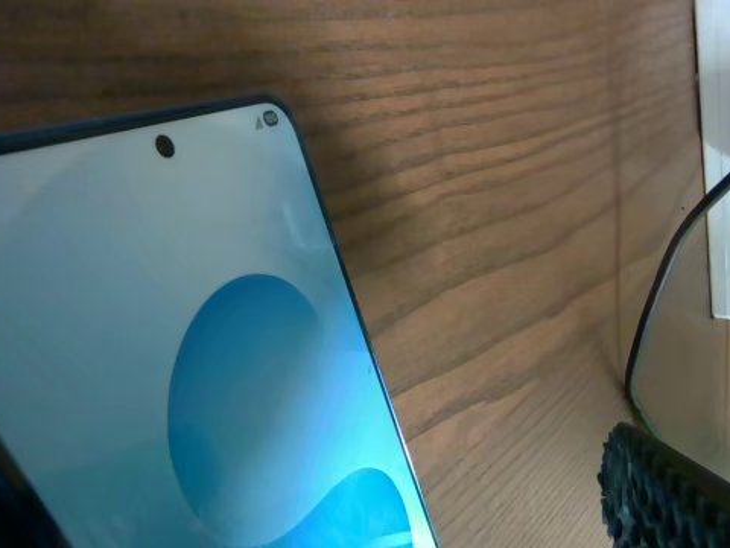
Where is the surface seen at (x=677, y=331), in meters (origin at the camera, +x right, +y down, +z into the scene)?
(0.182, 0.033, 0.275)

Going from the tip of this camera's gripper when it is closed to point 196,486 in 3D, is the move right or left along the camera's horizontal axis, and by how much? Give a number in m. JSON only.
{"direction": "left", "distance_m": 0.038}

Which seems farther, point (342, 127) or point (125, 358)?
point (342, 127)

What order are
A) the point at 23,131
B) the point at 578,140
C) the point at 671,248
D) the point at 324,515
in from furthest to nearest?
the point at 671,248 → the point at 578,140 → the point at 324,515 → the point at 23,131

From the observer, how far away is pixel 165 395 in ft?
0.313

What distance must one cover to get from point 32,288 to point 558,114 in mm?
173

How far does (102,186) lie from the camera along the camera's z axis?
88 mm

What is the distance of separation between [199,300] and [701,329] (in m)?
0.324

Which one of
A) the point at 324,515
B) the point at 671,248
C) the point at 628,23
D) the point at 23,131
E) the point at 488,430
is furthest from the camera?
the point at 671,248

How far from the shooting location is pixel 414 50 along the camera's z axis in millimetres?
134

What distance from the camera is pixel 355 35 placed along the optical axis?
12.2 cm

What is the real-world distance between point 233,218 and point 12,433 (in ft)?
0.169

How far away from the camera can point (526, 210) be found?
0.567 ft

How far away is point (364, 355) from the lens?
0.128 m

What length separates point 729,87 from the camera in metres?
0.259

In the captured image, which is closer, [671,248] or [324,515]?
[324,515]

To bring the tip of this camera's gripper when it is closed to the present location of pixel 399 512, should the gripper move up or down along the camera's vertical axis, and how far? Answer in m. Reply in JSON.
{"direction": "down", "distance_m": 0.032}

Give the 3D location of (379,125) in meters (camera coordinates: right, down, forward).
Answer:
(0.004, -0.038, 0.128)

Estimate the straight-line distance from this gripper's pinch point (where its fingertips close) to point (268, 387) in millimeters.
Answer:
31

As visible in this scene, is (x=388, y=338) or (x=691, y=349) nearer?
(x=388, y=338)

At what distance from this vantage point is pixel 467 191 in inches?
5.97

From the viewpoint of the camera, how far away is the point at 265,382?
10.9 centimetres

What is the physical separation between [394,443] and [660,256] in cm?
19.9

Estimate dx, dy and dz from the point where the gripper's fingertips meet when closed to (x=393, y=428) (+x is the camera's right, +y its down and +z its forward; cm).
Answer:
(0.2, 0.8, 4.0)

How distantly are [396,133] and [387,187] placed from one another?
0.049ft

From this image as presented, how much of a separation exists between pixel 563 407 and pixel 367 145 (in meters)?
0.139

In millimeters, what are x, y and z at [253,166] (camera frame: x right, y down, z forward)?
(-23, -23, 106)
